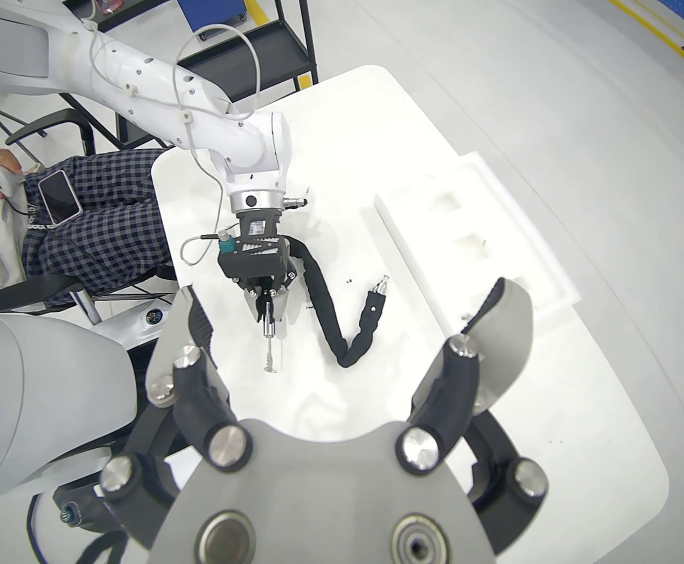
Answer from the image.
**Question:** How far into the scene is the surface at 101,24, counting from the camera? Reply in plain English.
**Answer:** Depth: 0.572 m.

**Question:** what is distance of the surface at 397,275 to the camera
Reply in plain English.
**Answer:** 0.448 m, roughly.

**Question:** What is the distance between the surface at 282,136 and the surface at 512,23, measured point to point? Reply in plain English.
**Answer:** I get 2.383 m.

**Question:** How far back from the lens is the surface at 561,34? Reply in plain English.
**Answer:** It's roughly 1.503 m from the lens.

